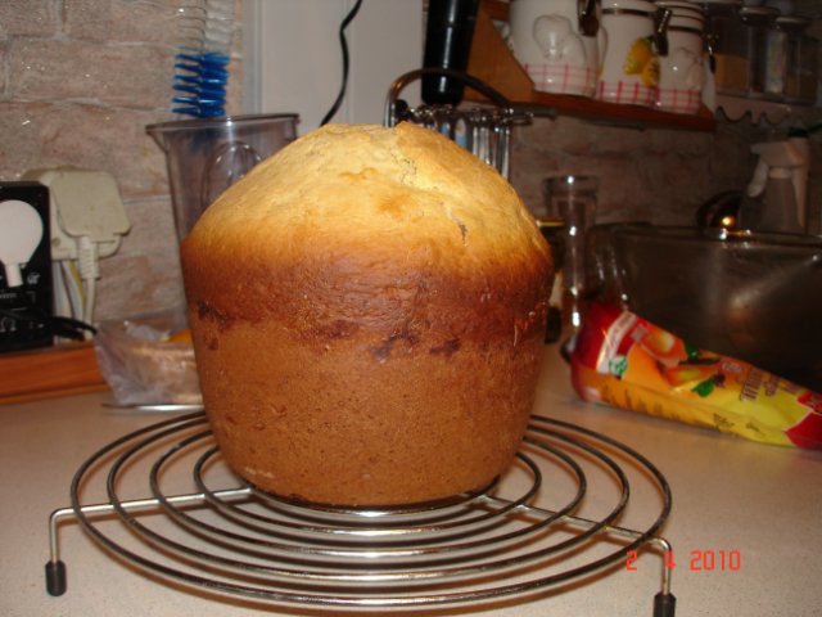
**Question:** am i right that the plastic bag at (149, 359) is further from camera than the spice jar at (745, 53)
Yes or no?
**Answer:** no

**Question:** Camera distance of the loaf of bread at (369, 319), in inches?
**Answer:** Estimated at 23.1 inches.

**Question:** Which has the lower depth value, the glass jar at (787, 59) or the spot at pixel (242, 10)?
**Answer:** The spot at pixel (242, 10), by the look of it.

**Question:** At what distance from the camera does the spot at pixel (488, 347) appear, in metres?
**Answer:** It's 0.603 metres away.

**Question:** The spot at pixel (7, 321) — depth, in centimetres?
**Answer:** Close to 77.8 centimetres.

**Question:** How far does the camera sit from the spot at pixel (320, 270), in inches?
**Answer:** Maybe 23.0 inches.

